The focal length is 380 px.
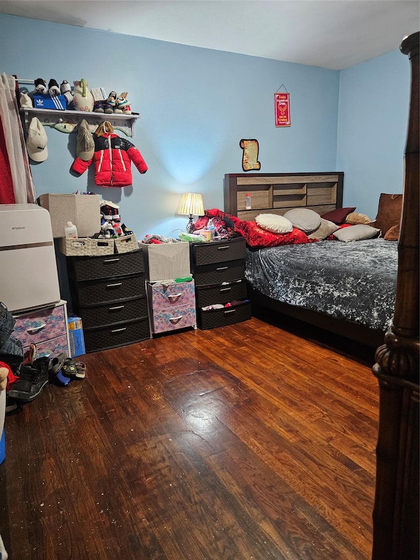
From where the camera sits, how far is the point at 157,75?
3484mm

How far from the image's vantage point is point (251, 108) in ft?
13.3

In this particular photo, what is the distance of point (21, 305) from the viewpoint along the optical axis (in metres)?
2.55

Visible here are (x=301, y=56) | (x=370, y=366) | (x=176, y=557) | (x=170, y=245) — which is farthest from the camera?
(x=301, y=56)

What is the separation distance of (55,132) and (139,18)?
1106 millimetres

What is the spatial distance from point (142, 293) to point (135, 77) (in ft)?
6.29

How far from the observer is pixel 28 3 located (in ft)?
8.87

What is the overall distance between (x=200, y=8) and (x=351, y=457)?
3.12 metres

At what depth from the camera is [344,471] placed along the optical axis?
1.67 metres

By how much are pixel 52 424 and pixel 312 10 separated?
341 cm

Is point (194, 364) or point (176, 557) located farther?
point (194, 364)

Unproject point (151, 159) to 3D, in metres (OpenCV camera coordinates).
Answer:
(-0.55, -1.12, 3.59)

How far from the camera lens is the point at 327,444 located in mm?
1853

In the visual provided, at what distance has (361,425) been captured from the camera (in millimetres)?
1987

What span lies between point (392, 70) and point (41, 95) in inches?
136

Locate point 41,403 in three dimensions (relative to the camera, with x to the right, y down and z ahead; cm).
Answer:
(-101, 74, 230)

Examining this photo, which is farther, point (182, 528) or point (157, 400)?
point (157, 400)

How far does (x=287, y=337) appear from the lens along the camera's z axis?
10.6 feet

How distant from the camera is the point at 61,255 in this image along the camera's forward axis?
3.25 metres

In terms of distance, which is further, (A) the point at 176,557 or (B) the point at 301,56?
(B) the point at 301,56

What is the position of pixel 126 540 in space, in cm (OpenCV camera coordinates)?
(-30, 93, 137)

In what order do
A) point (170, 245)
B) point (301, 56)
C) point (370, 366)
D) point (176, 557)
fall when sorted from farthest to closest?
point (301, 56) → point (170, 245) → point (370, 366) → point (176, 557)

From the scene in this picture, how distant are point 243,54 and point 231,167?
1.11 metres
